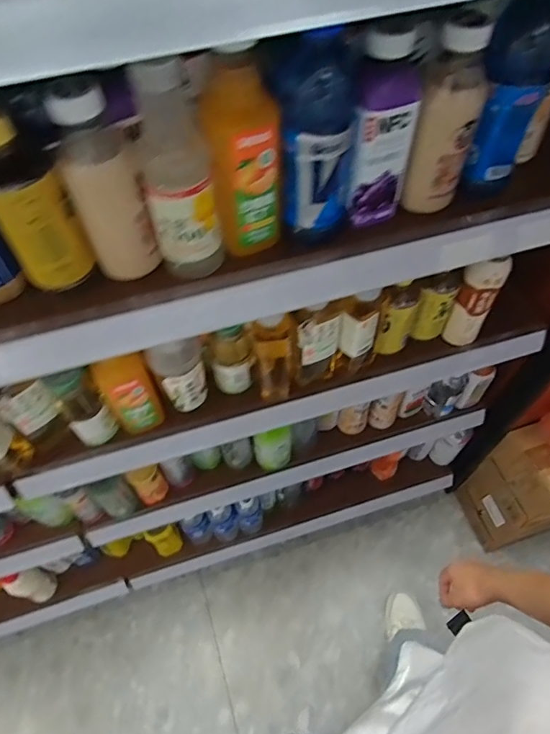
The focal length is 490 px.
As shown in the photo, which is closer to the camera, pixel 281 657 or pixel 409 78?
pixel 409 78

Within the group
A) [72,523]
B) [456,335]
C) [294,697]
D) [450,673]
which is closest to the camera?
[450,673]

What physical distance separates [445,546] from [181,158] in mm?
1314

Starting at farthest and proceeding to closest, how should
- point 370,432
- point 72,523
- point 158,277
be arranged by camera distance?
point 370,432 → point 72,523 → point 158,277

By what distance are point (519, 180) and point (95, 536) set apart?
3.376 ft

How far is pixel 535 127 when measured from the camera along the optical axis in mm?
565

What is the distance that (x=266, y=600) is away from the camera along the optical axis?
1.321 metres

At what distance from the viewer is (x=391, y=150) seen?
1.566 feet

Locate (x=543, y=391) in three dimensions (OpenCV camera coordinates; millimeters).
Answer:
(569, 53, 1038)

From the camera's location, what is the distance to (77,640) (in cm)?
128.9

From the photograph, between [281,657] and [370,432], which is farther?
[281,657]

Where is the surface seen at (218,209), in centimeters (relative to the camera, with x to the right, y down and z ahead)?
(-5.6, -15.4, 47.9)

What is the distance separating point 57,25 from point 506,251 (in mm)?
498

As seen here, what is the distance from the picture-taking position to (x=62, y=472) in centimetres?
75.5

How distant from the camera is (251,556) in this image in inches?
53.12

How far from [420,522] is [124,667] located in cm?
90.3

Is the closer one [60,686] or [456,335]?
[456,335]

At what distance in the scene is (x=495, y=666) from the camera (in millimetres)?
320

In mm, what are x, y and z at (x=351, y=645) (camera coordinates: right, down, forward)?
(204, 742, 1280)

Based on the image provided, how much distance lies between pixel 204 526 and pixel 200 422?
47.5 centimetres

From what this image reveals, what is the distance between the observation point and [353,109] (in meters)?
0.438

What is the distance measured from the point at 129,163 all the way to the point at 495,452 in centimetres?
110.9

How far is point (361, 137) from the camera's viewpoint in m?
0.454
